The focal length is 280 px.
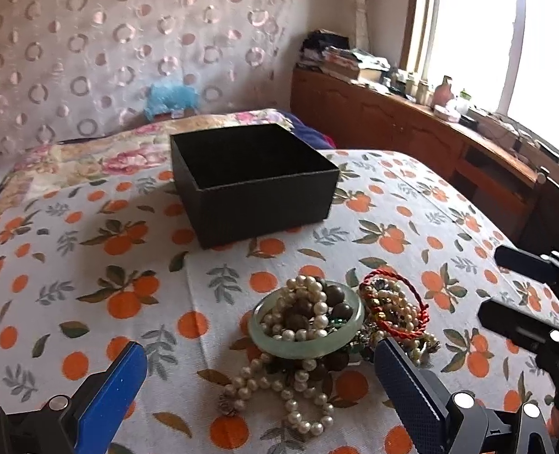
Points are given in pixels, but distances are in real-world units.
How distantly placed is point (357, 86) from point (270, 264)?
1.723 metres

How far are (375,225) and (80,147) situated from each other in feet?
4.358

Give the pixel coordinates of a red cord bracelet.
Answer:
(393, 306)

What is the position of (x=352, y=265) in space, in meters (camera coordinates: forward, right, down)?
(0.233, 0.062, 0.032)

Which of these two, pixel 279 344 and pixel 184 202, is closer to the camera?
pixel 279 344

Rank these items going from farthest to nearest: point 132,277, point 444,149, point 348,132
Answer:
point 348,132
point 444,149
point 132,277

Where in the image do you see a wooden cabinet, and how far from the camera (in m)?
[414, 125], 1.314 m

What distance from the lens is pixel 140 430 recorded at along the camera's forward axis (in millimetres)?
110

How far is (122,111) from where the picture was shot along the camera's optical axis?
1.658m

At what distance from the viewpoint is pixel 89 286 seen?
0.590 feet

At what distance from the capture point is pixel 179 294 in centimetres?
18.9

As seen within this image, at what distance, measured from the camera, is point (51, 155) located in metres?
0.935

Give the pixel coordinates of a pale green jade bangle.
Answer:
[306, 348]

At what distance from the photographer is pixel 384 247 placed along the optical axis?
260 millimetres

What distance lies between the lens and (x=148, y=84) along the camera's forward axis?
5.452ft

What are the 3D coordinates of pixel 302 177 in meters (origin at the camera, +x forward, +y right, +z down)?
(0.227, 0.019, -0.040)

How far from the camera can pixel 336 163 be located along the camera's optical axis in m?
0.390

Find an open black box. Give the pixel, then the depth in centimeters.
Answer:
[258, 185], 21.0 centimeters

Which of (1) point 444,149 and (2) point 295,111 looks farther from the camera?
(2) point 295,111

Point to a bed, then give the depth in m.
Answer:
(47, 309), 0.155 m

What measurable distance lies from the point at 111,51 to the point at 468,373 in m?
2.159

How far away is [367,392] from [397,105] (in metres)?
1.574
